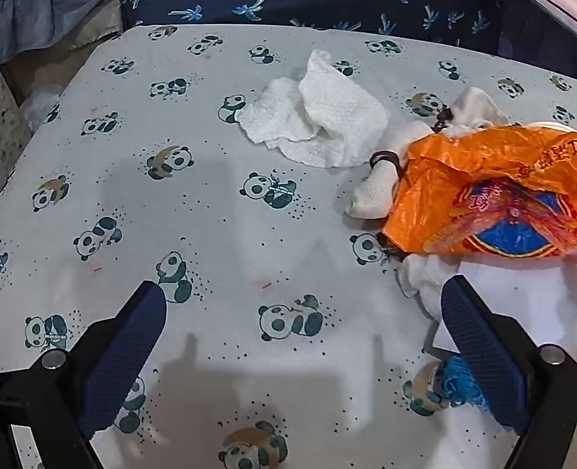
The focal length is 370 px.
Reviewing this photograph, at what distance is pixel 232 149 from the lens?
0.855ft

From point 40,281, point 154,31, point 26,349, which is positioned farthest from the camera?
point 154,31

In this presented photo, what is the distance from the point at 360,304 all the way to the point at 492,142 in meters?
0.125

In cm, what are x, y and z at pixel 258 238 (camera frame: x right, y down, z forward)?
(-1.9, 0.2, 22.5)

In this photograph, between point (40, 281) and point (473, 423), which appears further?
point (40, 281)

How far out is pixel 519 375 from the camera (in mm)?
65

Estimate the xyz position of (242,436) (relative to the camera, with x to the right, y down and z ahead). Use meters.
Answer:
(-0.024, 0.105, 0.168)

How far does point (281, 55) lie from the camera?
1.047 feet

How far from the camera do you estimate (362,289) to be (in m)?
0.209

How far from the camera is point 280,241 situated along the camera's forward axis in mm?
224

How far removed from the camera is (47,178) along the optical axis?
0.808 ft

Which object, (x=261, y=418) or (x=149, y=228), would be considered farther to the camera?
(x=149, y=228)

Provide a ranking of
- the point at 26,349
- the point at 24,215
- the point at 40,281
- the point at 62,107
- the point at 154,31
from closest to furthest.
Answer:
the point at 26,349
the point at 40,281
the point at 24,215
the point at 62,107
the point at 154,31

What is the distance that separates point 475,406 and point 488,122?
190mm

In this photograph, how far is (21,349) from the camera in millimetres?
179

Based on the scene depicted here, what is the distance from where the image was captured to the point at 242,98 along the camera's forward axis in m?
0.289

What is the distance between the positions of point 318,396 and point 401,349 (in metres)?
0.052

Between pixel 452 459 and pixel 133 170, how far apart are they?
28.0cm

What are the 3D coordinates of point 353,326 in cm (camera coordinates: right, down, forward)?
(3.5, 5.2, 19.8)

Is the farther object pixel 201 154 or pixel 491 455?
pixel 201 154

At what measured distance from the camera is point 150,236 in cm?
22.4

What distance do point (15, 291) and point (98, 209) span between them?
0.087 meters

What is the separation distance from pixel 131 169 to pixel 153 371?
0.147 metres
